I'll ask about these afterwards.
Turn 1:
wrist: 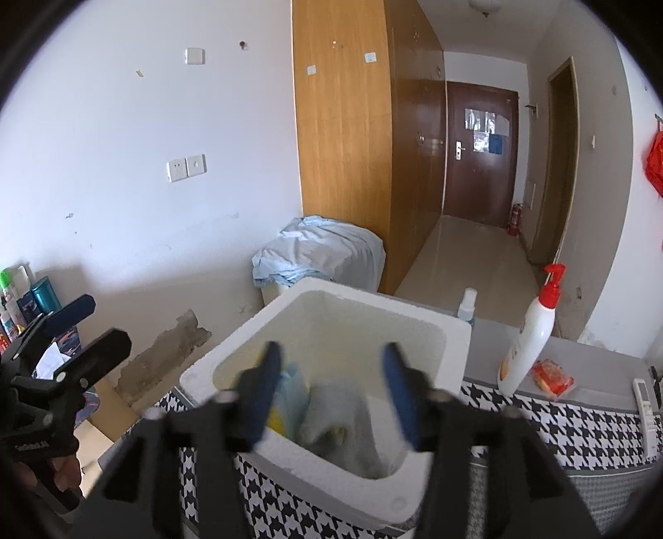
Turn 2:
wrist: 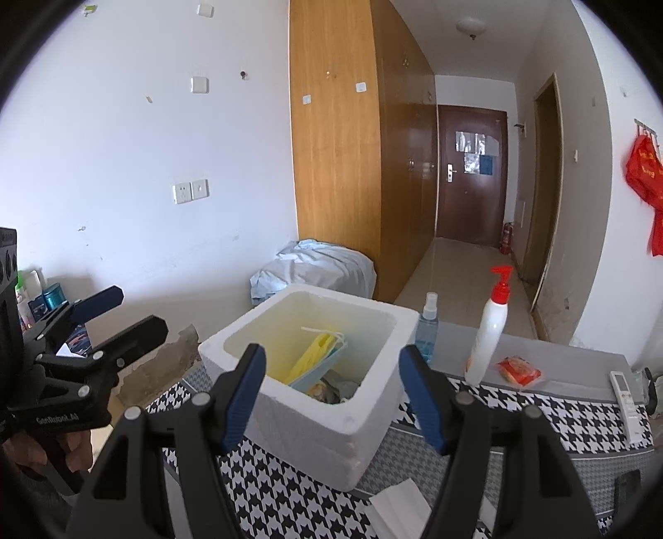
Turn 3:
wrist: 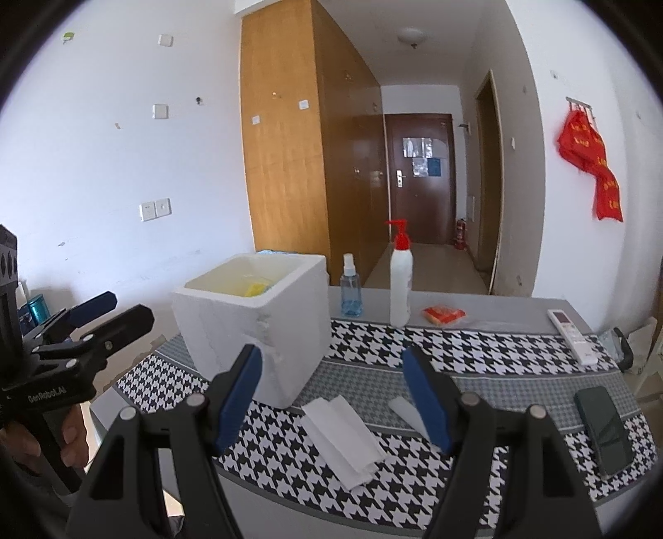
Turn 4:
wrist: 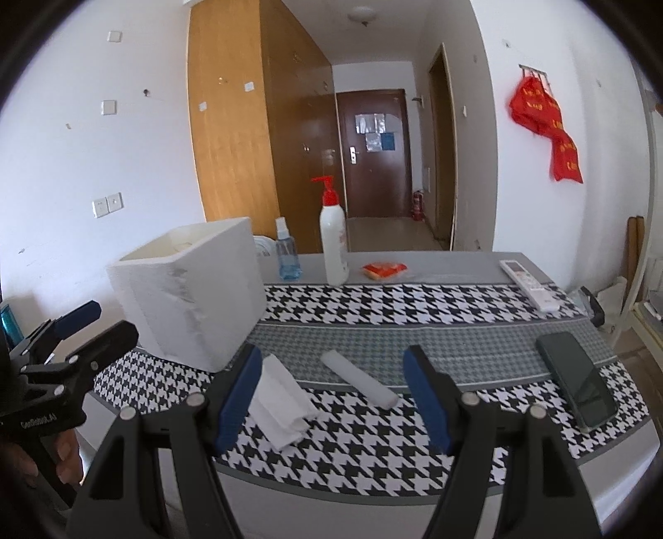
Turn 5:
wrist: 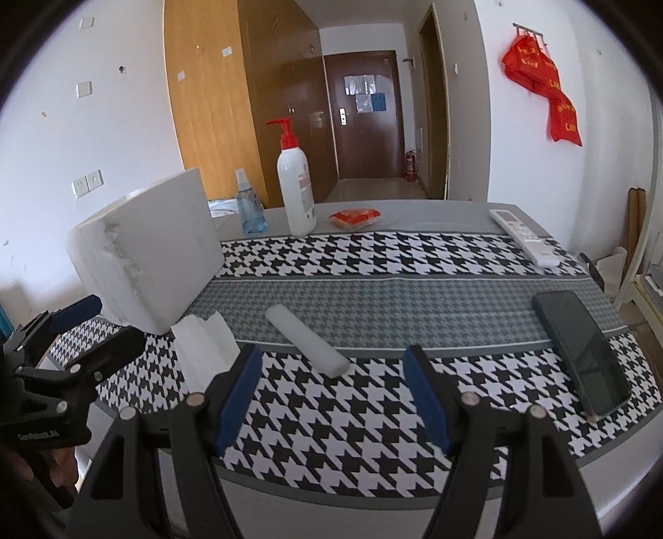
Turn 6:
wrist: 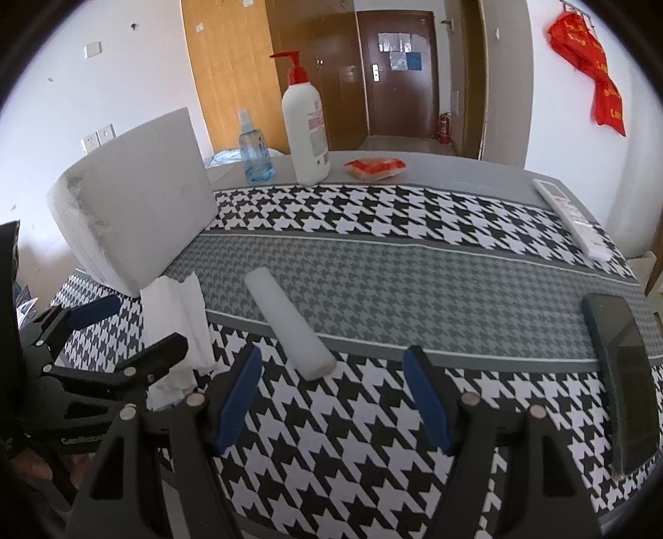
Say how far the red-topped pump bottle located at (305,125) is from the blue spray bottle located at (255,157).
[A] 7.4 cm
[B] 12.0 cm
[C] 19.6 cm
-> B
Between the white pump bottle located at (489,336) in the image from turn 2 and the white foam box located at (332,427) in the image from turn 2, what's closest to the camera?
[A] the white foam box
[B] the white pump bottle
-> A
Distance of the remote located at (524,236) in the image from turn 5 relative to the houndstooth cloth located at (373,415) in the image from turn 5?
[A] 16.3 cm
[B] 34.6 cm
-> B
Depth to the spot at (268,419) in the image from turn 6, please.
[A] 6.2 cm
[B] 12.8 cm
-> B
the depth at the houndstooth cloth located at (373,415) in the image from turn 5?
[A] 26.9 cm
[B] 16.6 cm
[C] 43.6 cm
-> B
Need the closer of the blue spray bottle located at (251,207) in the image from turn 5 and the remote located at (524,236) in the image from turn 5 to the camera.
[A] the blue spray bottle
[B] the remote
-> B
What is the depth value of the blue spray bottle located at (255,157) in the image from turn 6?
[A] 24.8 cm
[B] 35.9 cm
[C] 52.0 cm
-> B
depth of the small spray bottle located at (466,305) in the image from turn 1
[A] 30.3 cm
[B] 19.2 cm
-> A
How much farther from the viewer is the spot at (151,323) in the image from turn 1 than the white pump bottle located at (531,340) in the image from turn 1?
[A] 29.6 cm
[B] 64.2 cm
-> B
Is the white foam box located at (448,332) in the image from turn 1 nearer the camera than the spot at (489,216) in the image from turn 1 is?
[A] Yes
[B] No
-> A
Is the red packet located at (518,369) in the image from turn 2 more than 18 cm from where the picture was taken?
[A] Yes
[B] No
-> A
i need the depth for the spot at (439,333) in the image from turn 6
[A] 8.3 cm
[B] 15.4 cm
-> B
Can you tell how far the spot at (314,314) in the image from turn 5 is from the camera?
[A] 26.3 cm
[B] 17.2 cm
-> A
